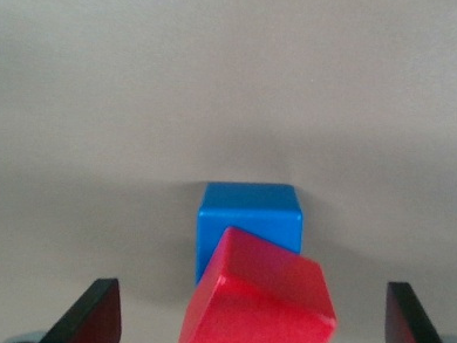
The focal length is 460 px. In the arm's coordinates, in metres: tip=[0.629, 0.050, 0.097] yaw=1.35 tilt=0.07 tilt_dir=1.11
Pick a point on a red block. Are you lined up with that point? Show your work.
Red block: at (252, 323)
Where the gripper would land: (257, 293)
Gap right in the image ≈ -0.003 m
Gap up in the image ≈ -0.011 m
Image right, in the arm's axes = (cos(yaw), sin(yaw)) = (cos(1.35), sin(1.35)) = (0.219, 0.976)
Image up, in the arm's axes = (-sin(yaw), cos(yaw)) = (-0.976, 0.219)
Move = gap right × image right + gap up × image up = -0.003 × (0.219, 0.976) + (-0.011) × (-0.976, 0.219) = (0.010, -0.005) m
Target = tip + move = (0.629, 0.050) + (0.010, -0.005) = (0.639, 0.045) m
Distance to move = √(0.010² + (-0.005)²) = 0.011 m
Lined up (within 0.02 m)? 0.011 < 0.02, so yes
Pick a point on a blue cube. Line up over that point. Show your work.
Blue cube: at (250, 218)
Where the gripper would land: (257, 293)
Gap right in the image ≈ -0.002 m
Gap up in the image ≈ 0.011 m
Image right, in the arm's axes = (cos(yaw), sin(yaw)) = (cos(1.35), sin(1.35)) = (0.219, 0.976)
Image up, in the arm's axes = (-sin(yaw), cos(yaw)) = (-0.976, 0.219)
Move = gap right × image right + gap up × image up = -0.002 × (0.219, 0.976) + 0.011 × (-0.976, 0.219) = (-0.011, 0.000) m
Target = tip + move = (0.629, 0.050) + (-0.011, 0.000) = (0.618, 0.050) m
Distance to move = √((-0.011)² + 0.000²) = 0.011 m
Lined up to begin with (within 0.02 m)? 0.011 < 0.02, so yes
